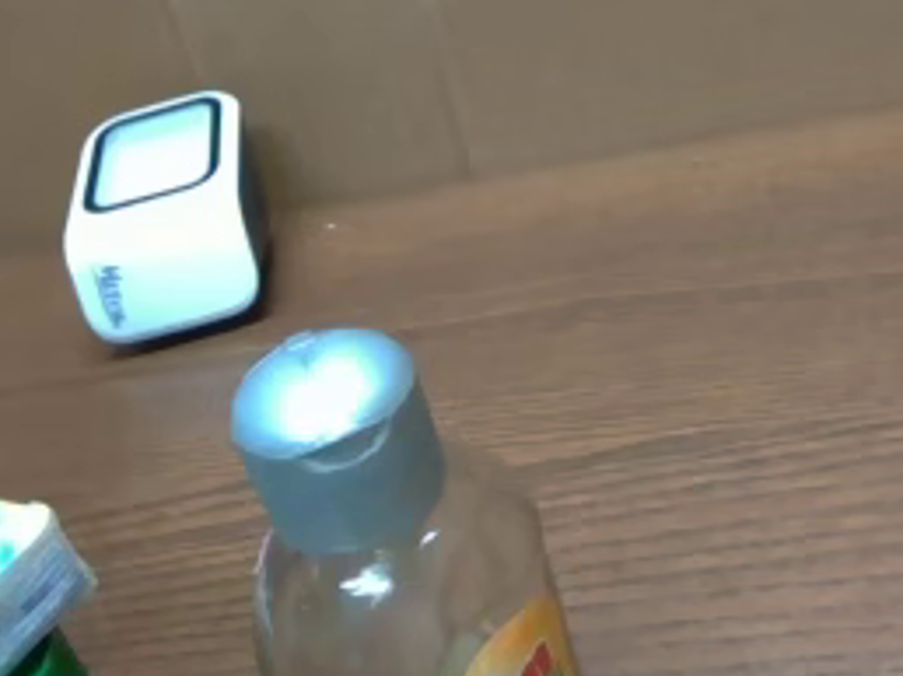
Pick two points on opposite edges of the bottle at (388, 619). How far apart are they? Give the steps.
Actual span ≈ 5.2 cm
Endpoints: (261, 657), (546, 573)
Span in the image = √((546 − 261)² + (657 − 573)²) = 297 px
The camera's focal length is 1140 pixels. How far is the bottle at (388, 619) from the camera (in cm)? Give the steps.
Distance from the camera = focal length × actual span ÷ span in the image = 1140 × 5.2 ÷ 297 = 20.0 cm
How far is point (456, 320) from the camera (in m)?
0.51
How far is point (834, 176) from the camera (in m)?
0.54
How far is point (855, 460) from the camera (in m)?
0.37
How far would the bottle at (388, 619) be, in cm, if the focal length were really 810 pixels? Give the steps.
Distance from the camera = focal length × actual span ÷ span in the image = 810 × 5.2 ÷ 297 = 14.2 cm
